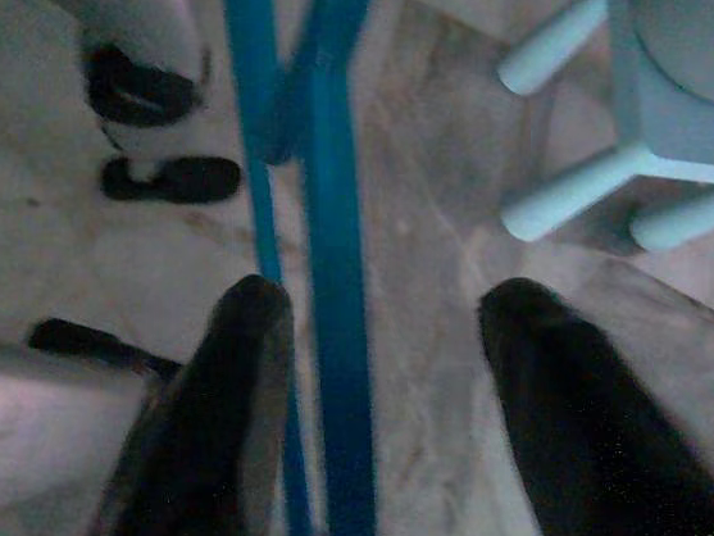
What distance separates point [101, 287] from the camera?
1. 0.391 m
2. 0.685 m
2
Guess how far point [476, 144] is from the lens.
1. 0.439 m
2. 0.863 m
2
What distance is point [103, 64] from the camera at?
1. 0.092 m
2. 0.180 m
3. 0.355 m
3
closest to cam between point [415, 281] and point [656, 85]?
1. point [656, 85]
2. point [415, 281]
1
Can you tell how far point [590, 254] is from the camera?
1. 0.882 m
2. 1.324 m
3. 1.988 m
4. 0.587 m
1
